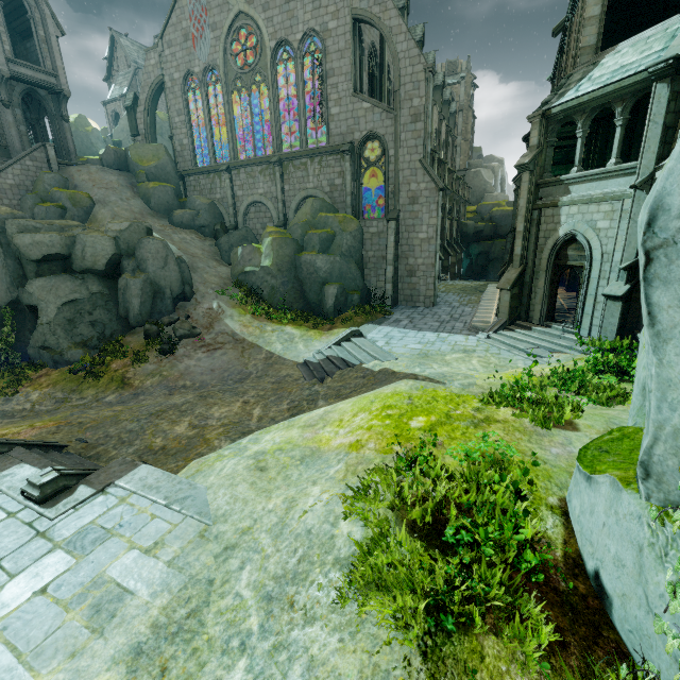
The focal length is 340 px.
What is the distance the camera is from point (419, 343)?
1563 centimetres

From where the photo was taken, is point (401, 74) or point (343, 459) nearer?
point (343, 459)

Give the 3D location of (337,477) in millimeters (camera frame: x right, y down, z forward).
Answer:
(-47, 2419, 5977)

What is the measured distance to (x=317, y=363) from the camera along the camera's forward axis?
15.7 metres

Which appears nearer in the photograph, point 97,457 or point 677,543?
point 677,543

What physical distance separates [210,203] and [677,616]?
31309mm

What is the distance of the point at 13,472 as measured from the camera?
766 centimetres

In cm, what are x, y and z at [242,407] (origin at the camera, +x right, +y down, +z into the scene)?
(-355, 246, 1241)

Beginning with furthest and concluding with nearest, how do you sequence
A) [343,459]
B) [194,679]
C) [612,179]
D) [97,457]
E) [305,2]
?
[305,2], [612,179], [97,457], [343,459], [194,679]

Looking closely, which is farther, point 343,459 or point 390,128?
point 390,128

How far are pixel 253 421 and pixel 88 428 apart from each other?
5334 mm

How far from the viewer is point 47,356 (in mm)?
16531

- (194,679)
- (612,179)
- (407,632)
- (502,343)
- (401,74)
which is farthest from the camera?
(401,74)

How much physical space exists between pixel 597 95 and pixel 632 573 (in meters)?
15.0

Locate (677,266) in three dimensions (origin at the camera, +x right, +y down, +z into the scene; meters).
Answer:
(2.67, -0.58, 2.69)

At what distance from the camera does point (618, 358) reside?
430 inches

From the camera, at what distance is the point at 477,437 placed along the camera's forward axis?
6.40m

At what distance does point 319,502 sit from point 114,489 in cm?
464

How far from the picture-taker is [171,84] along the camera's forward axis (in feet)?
90.9

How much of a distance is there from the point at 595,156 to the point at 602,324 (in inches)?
450

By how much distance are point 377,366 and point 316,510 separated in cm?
808

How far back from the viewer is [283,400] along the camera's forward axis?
12.8m

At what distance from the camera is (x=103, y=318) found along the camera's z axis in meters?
18.5
